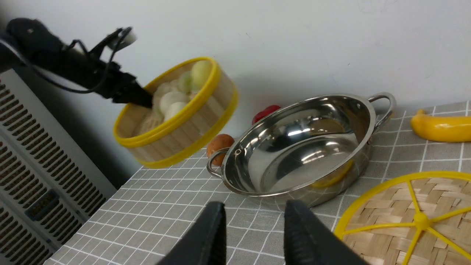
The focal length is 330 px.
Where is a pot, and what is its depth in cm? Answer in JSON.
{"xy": [301, 147], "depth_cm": 65.0}
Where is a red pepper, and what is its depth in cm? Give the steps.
Pixel: (265, 112)
Endpoints: (252, 120), (277, 105)
Apparent size = √((277 - 252)² + (120 - 105)²) = 29 px
Physical size ≈ 6.6 cm
Depth = focal length × physical size / apparent size = 330 × 6.6 / 29 = 75.1 cm
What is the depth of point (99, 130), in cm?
118.1
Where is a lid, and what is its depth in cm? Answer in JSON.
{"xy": [404, 221], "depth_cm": 37.5}
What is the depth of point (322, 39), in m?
0.594
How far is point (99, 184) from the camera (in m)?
1.192
